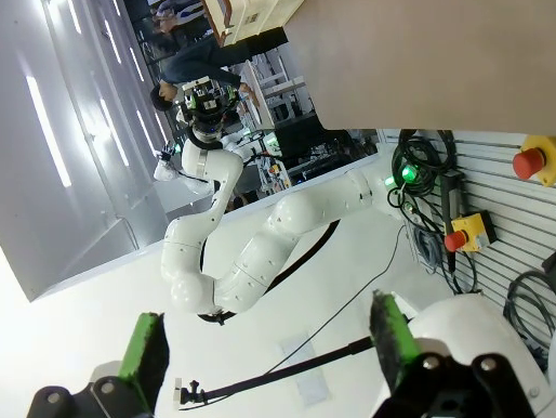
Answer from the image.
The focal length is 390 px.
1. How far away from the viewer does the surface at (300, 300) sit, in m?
2.066 meters
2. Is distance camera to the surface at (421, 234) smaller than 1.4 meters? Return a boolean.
True
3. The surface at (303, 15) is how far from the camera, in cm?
90.7 centimeters
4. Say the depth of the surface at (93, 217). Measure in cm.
363.4 centimeters
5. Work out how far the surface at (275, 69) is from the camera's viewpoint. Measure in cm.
496.0 centimeters
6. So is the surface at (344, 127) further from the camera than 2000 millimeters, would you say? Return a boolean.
False
